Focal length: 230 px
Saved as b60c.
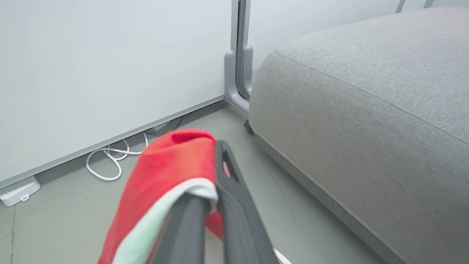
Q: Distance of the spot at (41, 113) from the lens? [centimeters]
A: around 50.8 cm
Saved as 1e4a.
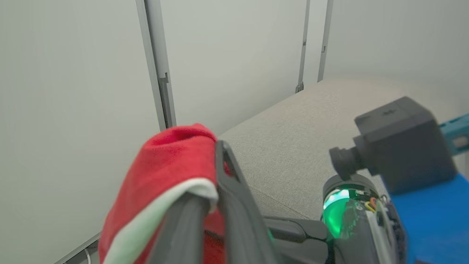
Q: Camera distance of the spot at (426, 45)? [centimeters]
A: around 107.3 cm
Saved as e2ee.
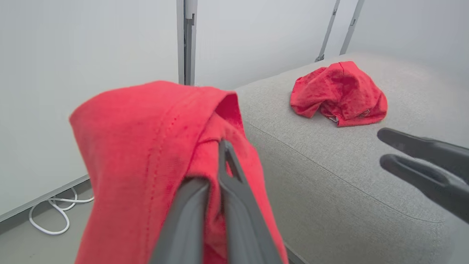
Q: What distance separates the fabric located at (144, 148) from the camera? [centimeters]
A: around 8.5 cm
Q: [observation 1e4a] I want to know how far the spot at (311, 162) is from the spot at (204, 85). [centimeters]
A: around 54.2 cm
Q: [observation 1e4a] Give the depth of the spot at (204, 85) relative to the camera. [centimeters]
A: around 88.9 cm
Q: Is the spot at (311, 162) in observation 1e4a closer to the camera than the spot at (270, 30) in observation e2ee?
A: yes
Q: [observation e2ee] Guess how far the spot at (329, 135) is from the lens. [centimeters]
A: around 46.3 cm
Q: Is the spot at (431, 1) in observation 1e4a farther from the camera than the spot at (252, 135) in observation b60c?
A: yes
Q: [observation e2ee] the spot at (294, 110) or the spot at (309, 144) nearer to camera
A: the spot at (309, 144)
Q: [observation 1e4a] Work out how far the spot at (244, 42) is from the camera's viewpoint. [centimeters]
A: around 101.3 cm
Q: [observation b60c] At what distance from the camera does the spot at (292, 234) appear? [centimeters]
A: around 53.9 cm
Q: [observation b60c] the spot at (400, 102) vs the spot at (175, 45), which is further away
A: the spot at (175, 45)
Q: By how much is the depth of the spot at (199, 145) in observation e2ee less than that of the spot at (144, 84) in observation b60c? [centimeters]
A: 54.9 cm
